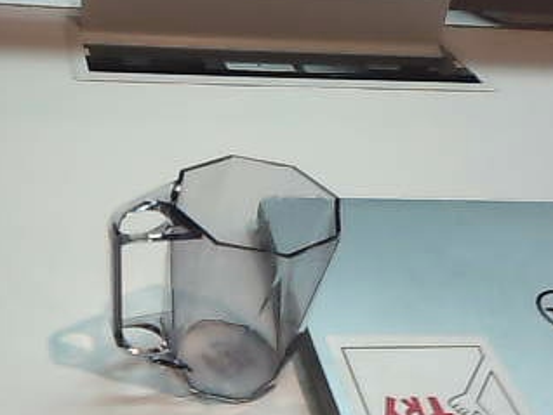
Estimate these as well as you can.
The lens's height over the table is 30 centimeters.
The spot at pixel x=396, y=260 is 2 centimeters above the table.
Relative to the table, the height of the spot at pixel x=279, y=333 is 5 centimeters.
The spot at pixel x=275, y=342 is 4 centimeters above the table.
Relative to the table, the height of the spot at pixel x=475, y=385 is 2 centimeters.
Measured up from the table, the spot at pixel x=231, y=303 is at 7 centimeters.
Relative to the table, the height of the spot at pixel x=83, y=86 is 0 centimeters.
